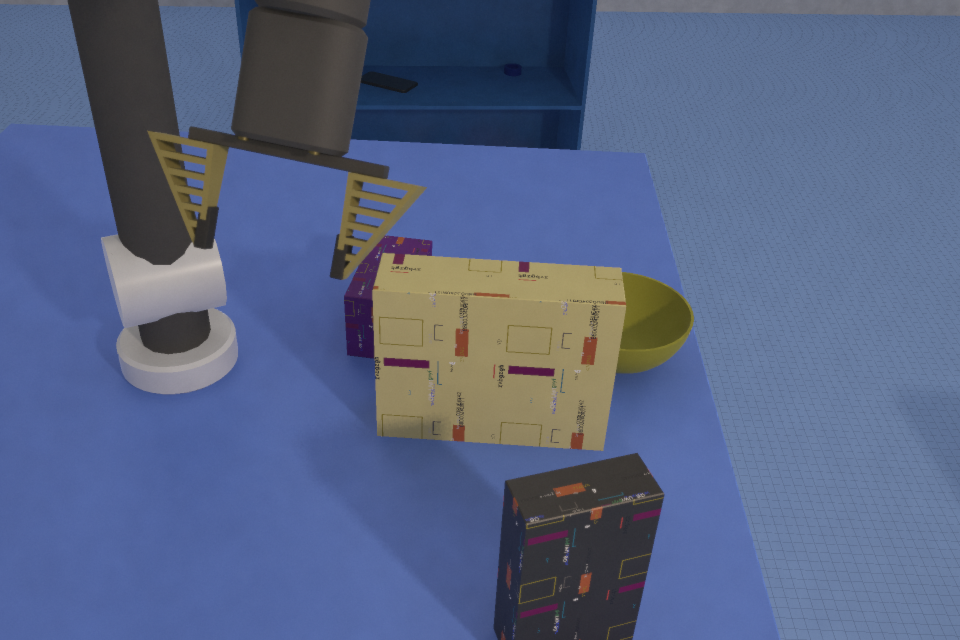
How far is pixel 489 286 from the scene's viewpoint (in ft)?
2.615

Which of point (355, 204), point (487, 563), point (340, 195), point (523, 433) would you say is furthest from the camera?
point (340, 195)

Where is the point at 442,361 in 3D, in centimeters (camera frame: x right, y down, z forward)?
(-3.3, 3.7, 82.7)

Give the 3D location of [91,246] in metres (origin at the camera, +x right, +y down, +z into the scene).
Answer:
(-0.477, -0.090, 1.139)

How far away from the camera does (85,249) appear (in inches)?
44.60

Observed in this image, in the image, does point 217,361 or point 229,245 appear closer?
point 217,361

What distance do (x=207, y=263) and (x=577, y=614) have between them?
0.470m

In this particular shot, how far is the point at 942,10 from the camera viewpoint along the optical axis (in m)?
4.230

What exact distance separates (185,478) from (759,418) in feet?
4.489

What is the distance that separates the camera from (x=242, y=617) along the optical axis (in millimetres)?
713

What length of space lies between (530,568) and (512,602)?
0.155ft

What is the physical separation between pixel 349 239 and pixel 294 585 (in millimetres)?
410

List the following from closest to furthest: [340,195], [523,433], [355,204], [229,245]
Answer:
[355,204]
[523,433]
[229,245]
[340,195]

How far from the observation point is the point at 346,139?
0.424 metres

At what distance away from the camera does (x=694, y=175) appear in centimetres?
280.9

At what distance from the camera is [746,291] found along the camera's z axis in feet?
7.535

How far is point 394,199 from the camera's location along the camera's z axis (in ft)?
1.369

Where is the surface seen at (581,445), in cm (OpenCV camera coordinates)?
(9.6, 11.9, 87.6)

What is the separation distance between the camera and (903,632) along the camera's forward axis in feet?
4.907

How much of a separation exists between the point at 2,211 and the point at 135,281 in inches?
18.66

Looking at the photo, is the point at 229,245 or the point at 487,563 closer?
the point at 487,563

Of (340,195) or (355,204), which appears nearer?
(355,204)

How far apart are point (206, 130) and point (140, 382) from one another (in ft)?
1.789
